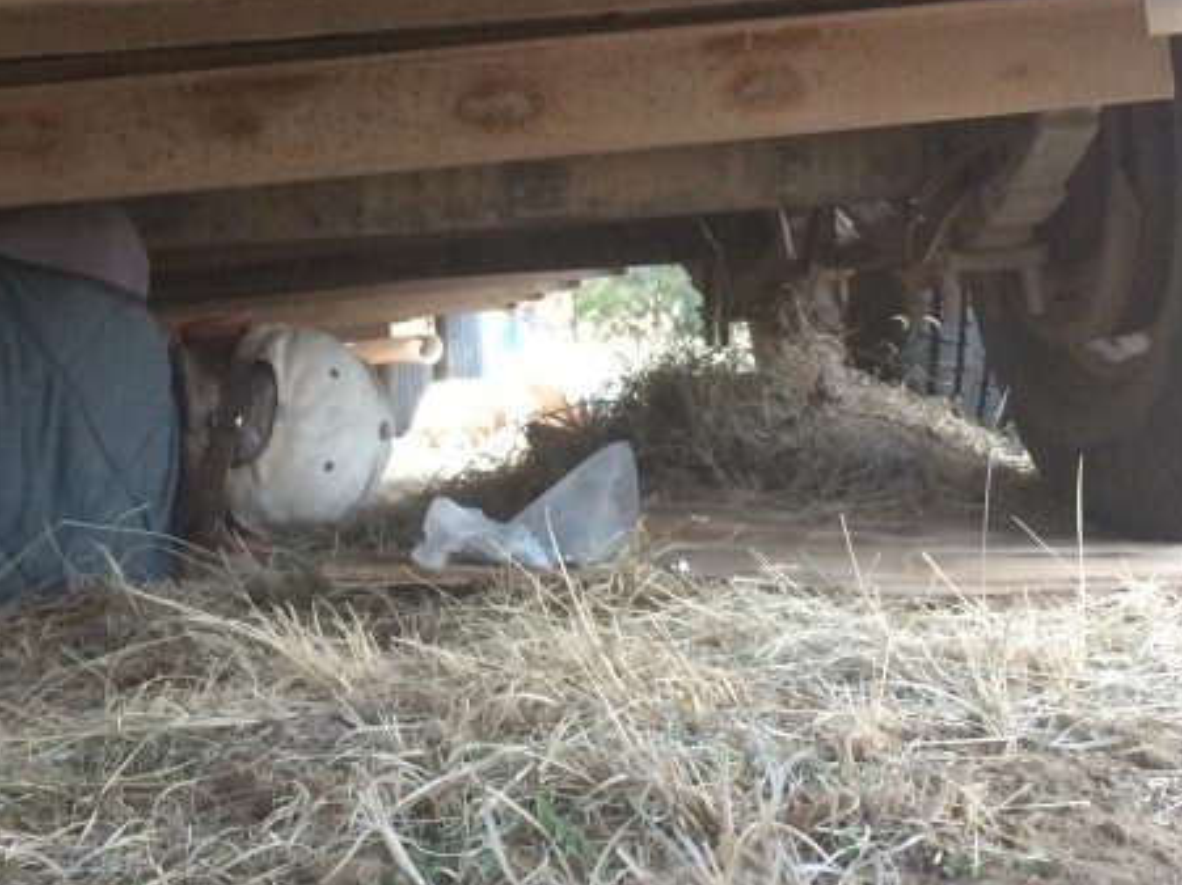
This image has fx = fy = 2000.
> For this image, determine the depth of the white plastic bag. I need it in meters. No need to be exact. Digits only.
1.6
